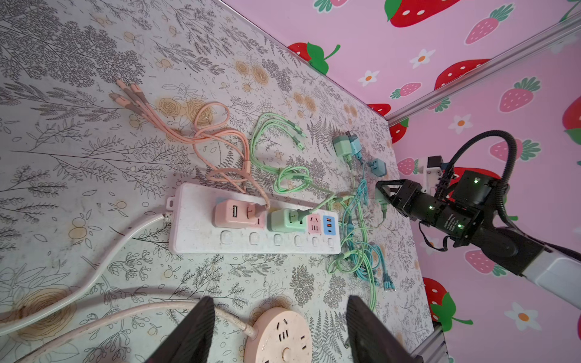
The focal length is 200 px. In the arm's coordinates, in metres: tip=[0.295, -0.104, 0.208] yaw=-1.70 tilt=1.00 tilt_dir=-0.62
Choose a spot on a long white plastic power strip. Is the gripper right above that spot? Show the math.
Long white plastic power strip: at (194, 233)
Spot straight below the gripper: (179, 288)
Error right in the picture ≈ 0.001 m
Error up in the picture ≈ 0.057 m
Picture right, in the arm's axes = (cos(yaw), sin(yaw)) = (cos(-1.70), sin(-1.70)) = (-0.129, -0.992)
Picture up, in the arm's axes = (-sin(yaw), cos(yaw)) = (0.992, -0.129)
Move = error right * picture right + error up * picture up = 0.001 * (-0.129, -0.992) + 0.057 * (0.992, -0.129) = (0.056, -0.008) m
New position = tip + move = (0.295, -0.104) + (0.056, -0.008) = (0.351, -0.112) m
Distance to move = sqrt(0.056^2 + (-0.008)^2) = 0.057 m
Lined up (within 0.02 m)? 0.057 >= 0.02, so no
